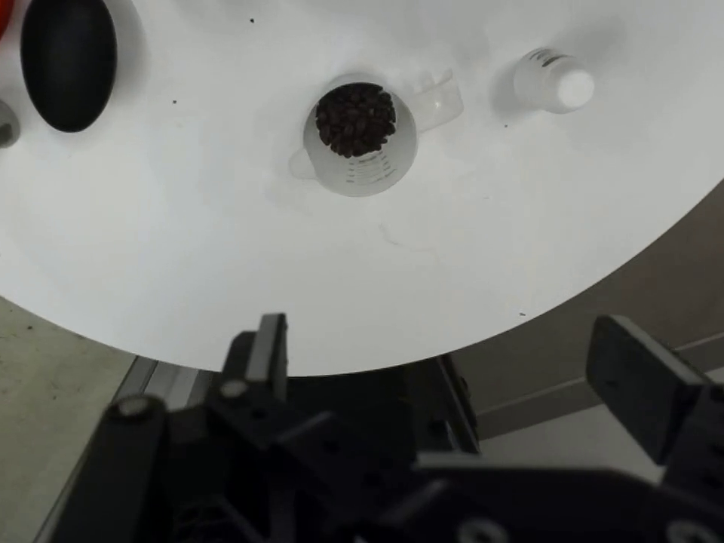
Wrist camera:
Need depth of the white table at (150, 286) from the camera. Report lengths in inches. 20.7 inches
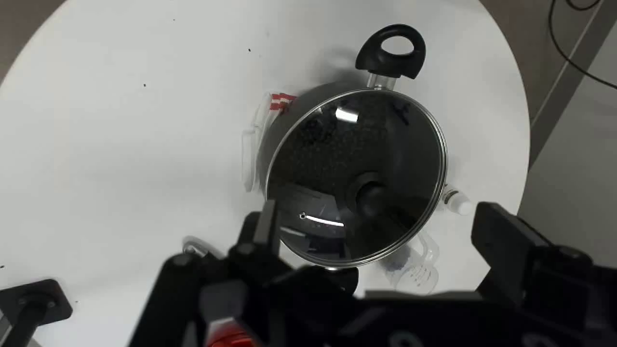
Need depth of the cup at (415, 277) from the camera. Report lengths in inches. 27.0 inches
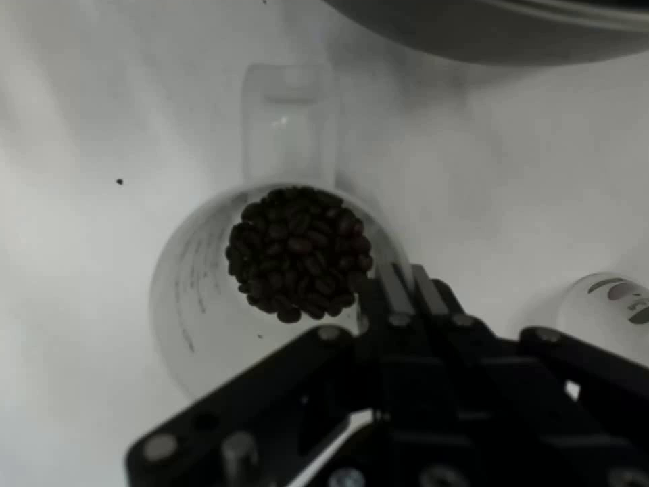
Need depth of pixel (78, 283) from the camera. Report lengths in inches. 9.4 inches
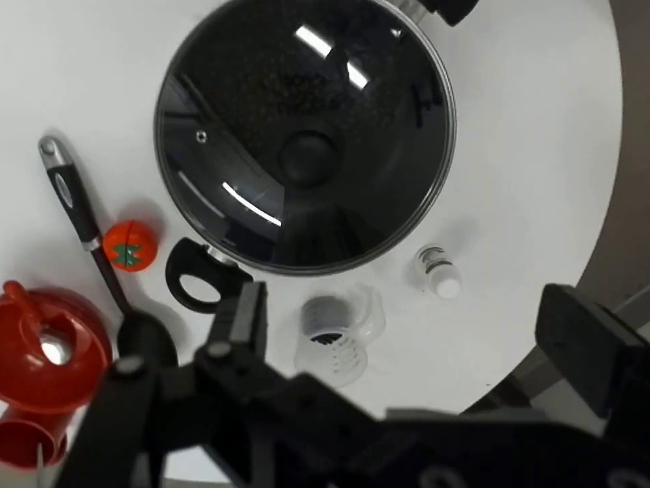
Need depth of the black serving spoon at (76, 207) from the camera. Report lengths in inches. 20.6 inches
